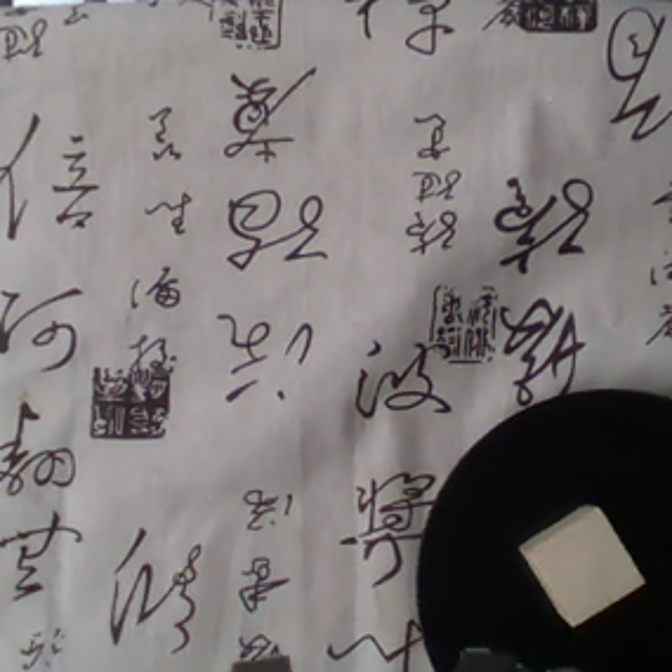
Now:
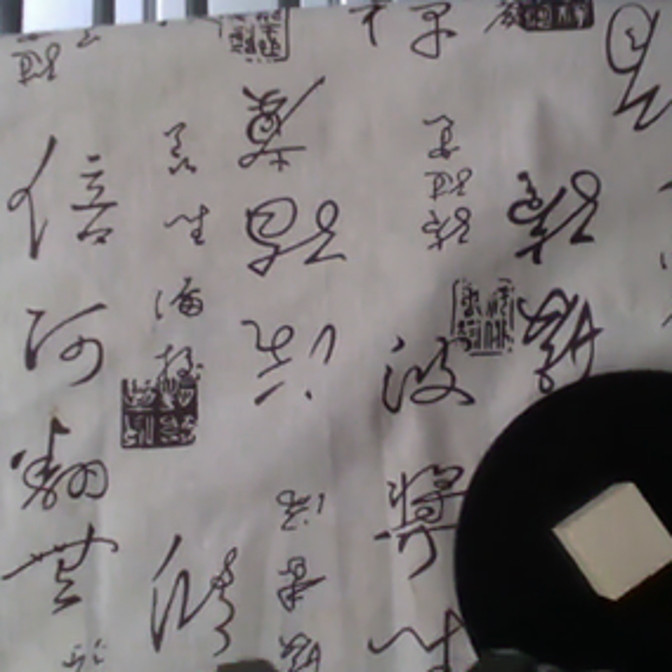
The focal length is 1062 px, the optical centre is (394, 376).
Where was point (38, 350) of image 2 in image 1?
[11, 333]
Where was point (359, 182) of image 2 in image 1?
[346, 179]
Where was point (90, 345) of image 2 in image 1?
[64, 331]
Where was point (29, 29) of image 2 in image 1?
[19, 2]
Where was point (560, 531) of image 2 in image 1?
[526, 550]
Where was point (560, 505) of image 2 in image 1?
[528, 523]
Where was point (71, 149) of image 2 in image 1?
[54, 129]
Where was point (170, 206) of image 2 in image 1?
[153, 192]
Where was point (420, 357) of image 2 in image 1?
[397, 362]
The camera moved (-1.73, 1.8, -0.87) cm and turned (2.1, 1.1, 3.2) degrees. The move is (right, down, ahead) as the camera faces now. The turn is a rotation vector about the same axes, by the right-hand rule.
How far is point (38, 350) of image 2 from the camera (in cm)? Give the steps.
In image 1: (11, 333)
Lens distortion: small
Corrected for the turn = (11, 333) rotated by (-2.1, -1.1, -3.2) degrees = (-13, 394)
Parallax in x = -13 - 38 = -51 px
Pixels from centre = -13 - 394 = -407 px
Depth = (focal length * move right - pixels from centre * move ahead) / parallax = (1062 * (-1.73) - (-407) * (-0.87)) / (-51) = (-1837.26 - 354.09) / (-51) = -2191.35 / (-51) = 43.0 cm
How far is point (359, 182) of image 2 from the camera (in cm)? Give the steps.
In image 1: (346, 179)
Lens distortion: small
Corrected for the turn = (346, 179) rotated by (-2.1, -1.1, -3.2) degrees = (316, 222)
Parallax in x = 316 - 359 = -43 px
Pixels from centre = 316 - 394 = -78 px
Depth = (focal length * move right - pixels from centre * move ahead) / parallax = (1062 * (-1.73) - (-78) * (-0.87)) / (-43) = (-1837.26 - 67.86) / (-43) = -1905.12 / (-43) = 44.3 cm
